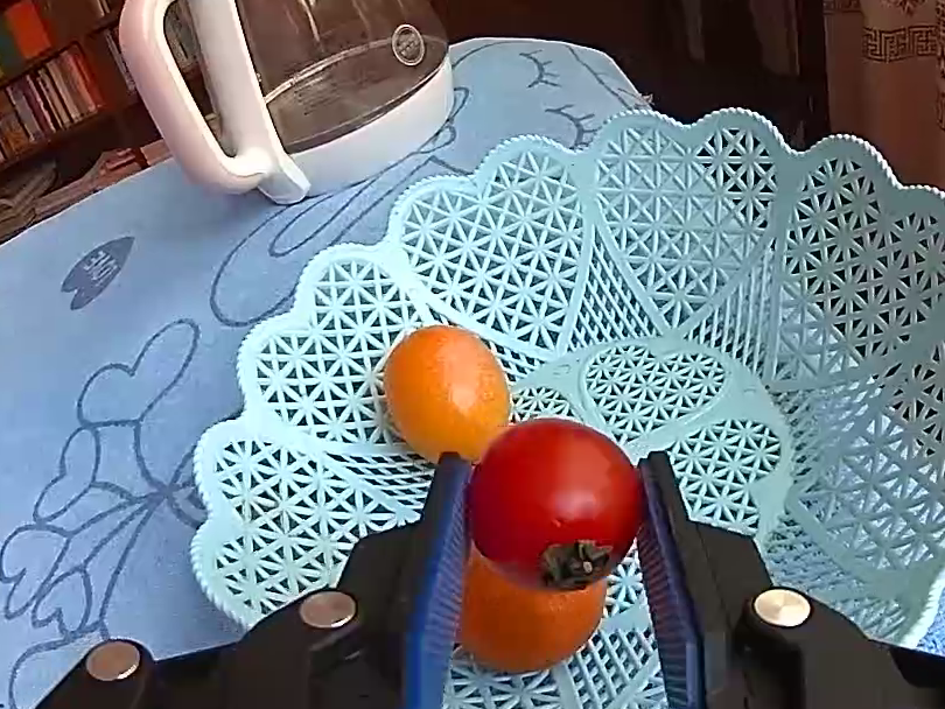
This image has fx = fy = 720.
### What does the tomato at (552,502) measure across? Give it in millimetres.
approximately 27 millimetres

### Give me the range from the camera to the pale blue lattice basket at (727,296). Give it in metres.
approximately 0.233 metres

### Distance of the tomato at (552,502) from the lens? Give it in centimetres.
approximately 10.6 centimetres

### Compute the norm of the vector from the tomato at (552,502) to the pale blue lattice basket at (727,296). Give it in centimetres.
approximately 14.4 centimetres

